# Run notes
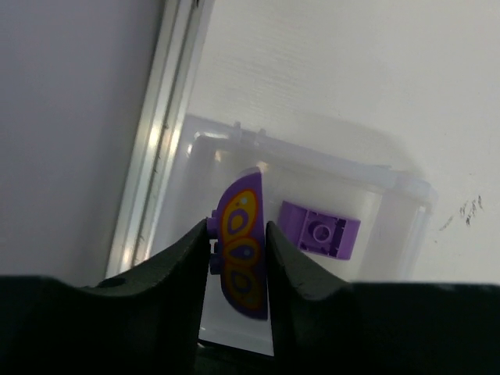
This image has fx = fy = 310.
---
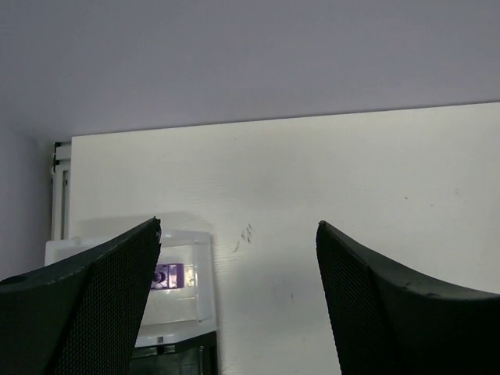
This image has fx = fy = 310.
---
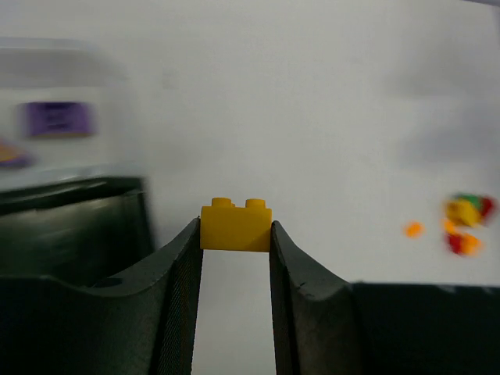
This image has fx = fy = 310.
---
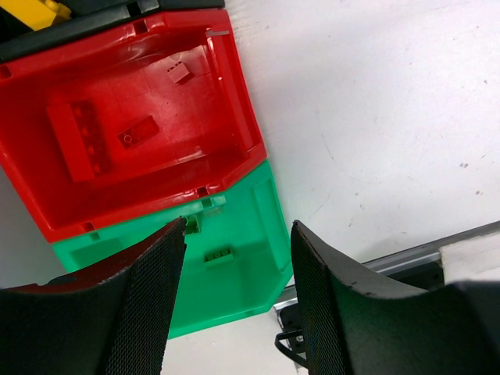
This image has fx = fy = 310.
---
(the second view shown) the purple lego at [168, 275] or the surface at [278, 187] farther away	The surface at [278, 187].
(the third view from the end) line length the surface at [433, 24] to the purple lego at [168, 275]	42.1 centimetres.
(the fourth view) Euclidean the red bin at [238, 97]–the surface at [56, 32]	12.3 centimetres.
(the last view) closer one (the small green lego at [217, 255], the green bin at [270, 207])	The green bin.
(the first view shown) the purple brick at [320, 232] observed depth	23.1 centimetres.
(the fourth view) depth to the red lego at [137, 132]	27.6 centimetres.
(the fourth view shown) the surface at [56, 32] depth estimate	17.9 centimetres.
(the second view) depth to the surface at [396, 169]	47.0 centimetres.
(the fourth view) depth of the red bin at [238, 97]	23.9 centimetres.
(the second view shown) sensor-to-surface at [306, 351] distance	39.5 centimetres.
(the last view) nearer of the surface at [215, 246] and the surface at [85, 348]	The surface at [85, 348].
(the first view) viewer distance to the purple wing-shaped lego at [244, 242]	12.1 centimetres.
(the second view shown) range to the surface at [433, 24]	32.2 centimetres.
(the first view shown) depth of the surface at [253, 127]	24.3 centimetres.
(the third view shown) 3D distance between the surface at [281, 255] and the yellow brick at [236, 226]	4.2 centimetres.
